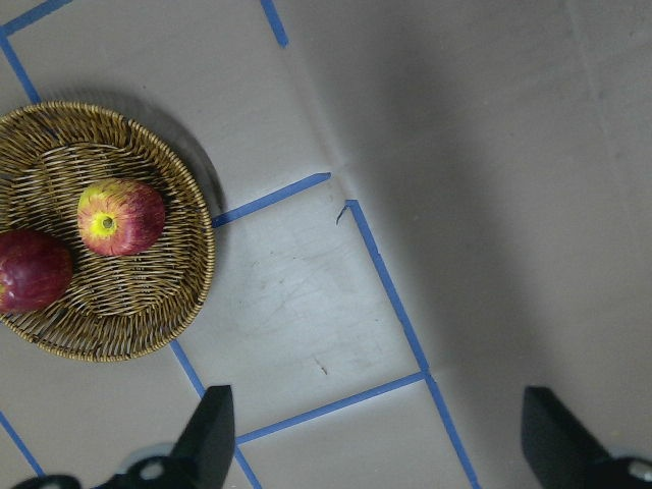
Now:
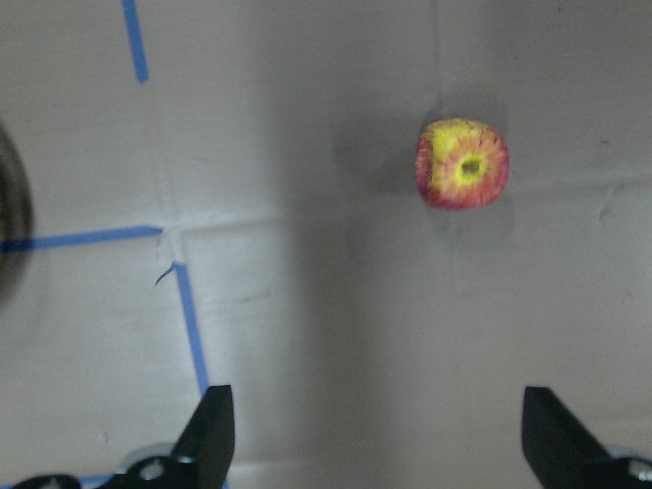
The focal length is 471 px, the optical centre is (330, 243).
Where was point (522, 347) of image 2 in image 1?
out of view
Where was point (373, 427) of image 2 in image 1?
hidden
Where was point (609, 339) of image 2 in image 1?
out of view
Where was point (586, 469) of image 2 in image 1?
on the gripper
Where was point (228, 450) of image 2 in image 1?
on the gripper
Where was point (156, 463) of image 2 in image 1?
on the gripper
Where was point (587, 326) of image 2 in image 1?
out of view
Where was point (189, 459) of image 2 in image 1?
on the gripper
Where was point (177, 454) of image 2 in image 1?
on the gripper
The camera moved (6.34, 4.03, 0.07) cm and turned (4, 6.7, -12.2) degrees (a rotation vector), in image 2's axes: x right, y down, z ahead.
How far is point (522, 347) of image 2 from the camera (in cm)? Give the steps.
Match in image 1: out of view, so can't triangulate
Depth by eye ≈ 44.2 cm
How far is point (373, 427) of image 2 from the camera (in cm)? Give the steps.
Match in image 1: hidden, so can't triangulate
Depth by eye ≈ 45.6 cm
